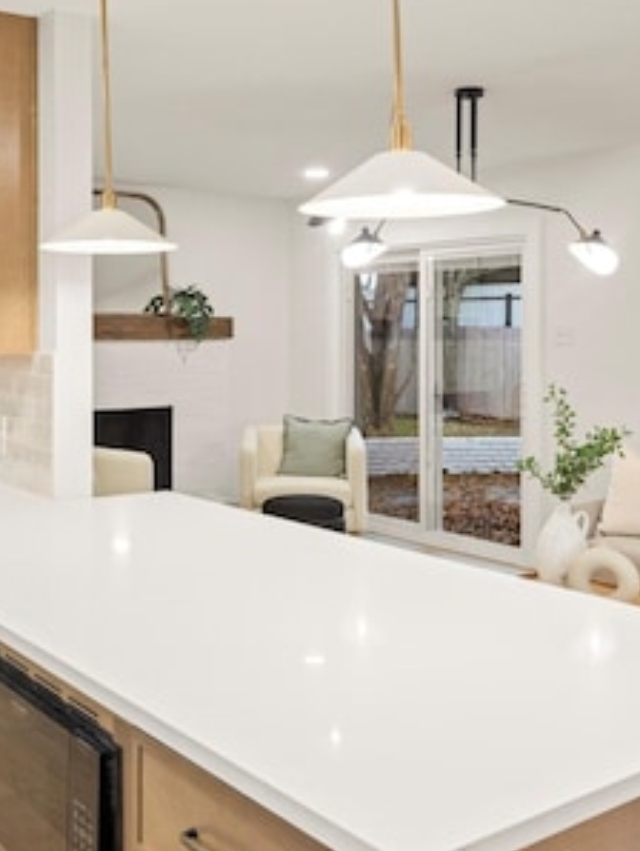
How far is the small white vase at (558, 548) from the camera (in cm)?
362.9
